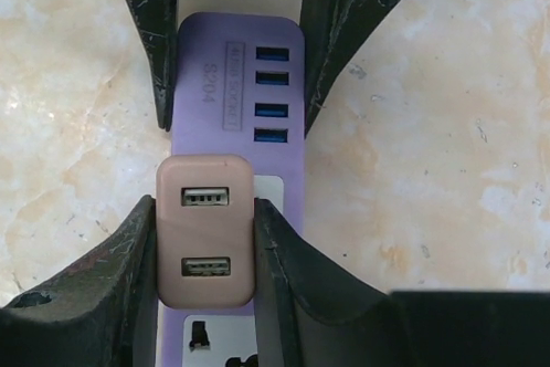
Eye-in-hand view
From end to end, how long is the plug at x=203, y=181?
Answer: Looks like 3.9 centimeters.
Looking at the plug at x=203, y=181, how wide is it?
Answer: 2.4 centimeters
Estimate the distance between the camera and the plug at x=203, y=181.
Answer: It's 12.4 centimeters away.
